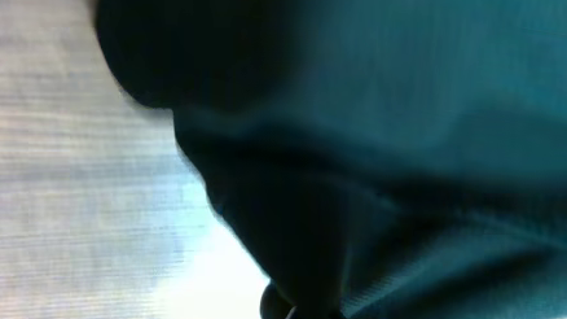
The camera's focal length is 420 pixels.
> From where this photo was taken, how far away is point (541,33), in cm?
14.4 centimetres.
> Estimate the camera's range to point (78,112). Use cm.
14.9 centimetres.
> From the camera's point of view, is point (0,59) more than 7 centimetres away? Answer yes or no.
Yes.
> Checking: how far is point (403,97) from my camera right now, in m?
0.156 metres.
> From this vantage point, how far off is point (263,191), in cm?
16.8 centimetres.
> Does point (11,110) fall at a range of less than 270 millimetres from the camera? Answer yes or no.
Yes.
